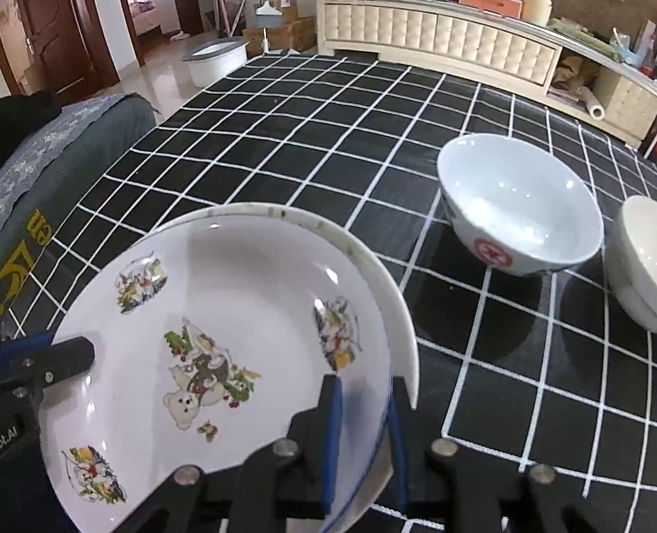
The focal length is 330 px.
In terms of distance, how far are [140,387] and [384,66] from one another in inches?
18.72

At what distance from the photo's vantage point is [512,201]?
0.665 feet

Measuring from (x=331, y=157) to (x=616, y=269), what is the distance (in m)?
0.244

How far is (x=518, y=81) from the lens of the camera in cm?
114.4

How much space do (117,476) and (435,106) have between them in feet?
1.406

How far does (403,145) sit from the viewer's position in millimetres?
281

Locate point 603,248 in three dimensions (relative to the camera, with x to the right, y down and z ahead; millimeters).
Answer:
(231, -23, 204)

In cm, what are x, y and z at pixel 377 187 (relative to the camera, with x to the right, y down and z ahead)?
(3.7, -6.3, 24.9)

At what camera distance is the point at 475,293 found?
189mm

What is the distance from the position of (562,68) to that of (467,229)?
5.610 ft

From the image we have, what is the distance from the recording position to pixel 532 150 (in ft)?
0.634

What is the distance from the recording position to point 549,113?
1.091 ft

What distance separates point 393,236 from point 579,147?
296mm

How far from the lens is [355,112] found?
322 mm

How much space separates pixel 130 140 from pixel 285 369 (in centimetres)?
62.9

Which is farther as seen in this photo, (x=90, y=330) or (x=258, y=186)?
(x=258, y=186)

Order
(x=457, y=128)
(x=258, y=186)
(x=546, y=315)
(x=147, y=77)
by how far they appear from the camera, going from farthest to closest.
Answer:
(x=147, y=77)
(x=457, y=128)
(x=258, y=186)
(x=546, y=315)

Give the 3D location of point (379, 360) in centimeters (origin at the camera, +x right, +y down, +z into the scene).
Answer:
(1.9, 3.6, 11.9)

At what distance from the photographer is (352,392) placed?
0.398 feet

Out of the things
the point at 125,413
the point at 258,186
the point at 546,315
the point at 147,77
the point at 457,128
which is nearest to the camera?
the point at 125,413

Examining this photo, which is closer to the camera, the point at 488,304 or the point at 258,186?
the point at 488,304

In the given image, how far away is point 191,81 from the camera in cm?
155.8

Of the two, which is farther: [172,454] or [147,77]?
[147,77]
